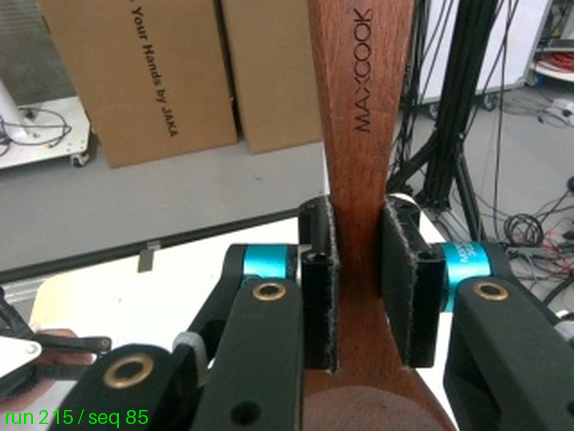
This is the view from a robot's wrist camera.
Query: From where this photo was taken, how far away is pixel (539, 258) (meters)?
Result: Depth: 1.28 m.
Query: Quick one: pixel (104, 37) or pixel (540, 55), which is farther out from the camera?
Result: Pixel (540, 55) is further.
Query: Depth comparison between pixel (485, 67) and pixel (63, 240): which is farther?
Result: Pixel (485, 67) is the more distant one.
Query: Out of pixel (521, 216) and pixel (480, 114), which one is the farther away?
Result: Pixel (480, 114), by depth.
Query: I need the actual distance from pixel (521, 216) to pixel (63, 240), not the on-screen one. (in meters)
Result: It comes to 1.73 m.
